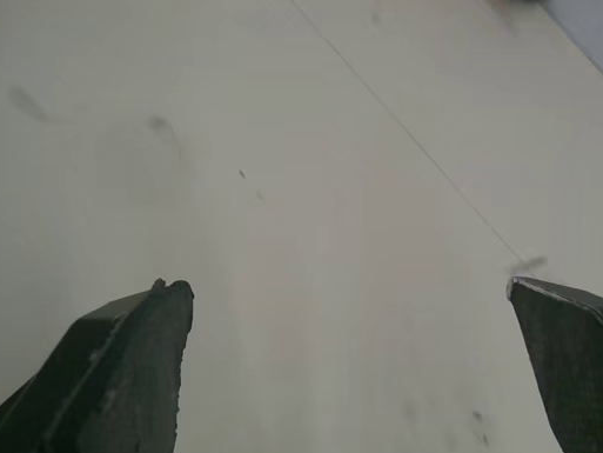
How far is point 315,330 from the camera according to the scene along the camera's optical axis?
19.7 cm

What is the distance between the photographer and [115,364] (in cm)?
6.4

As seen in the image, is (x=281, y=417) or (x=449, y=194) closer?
(x=281, y=417)

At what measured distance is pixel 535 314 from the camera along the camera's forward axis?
88mm

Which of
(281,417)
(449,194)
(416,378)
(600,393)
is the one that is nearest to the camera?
(600,393)

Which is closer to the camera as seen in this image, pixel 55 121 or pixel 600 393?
pixel 600 393

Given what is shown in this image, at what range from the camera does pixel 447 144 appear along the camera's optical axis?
317mm

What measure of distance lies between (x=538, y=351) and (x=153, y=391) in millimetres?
71

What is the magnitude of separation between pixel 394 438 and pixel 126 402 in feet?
0.50

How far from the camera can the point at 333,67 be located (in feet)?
0.99

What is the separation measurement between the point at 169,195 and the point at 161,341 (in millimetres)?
126

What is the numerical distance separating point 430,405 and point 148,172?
160 millimetres

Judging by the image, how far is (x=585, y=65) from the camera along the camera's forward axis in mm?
542

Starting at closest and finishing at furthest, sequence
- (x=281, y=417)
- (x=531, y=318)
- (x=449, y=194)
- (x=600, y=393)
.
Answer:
(x=600, y=393), (x=531, y=318), (x=281, y=417), (x=449, y=194)

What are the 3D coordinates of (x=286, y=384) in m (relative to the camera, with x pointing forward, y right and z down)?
(0.179, -0.006, 0.062)

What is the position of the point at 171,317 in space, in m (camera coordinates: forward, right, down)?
(0.089, -0.025, 0.017)

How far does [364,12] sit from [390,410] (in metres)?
0.29

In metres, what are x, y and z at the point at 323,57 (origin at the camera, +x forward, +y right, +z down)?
(0.304, 0.014, -0.109)

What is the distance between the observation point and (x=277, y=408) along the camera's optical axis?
172mm

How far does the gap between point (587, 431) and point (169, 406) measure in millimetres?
71

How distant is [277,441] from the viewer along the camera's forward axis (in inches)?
6.51

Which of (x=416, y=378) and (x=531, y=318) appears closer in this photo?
(x=531, y=318)

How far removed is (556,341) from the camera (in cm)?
8.0
